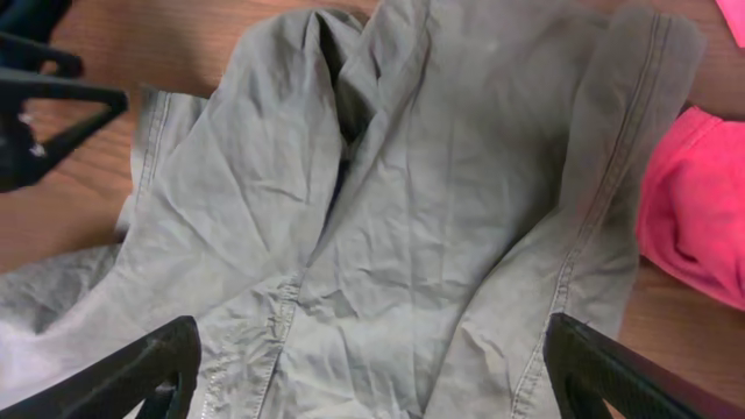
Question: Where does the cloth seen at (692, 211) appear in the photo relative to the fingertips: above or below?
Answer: The cloth seen at (692, 211) appears above the fingertips in the photo.

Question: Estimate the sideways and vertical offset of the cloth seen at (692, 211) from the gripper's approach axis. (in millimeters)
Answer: To line the gripper up with the cloth seen at (692, 211) in its own frame, it should move 206 mm right and 30 mm down.

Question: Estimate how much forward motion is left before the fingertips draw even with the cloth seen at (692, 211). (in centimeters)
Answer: The approach-axis offset between the TCP and the cloth seen at (692, 211) is 14.7 cm.

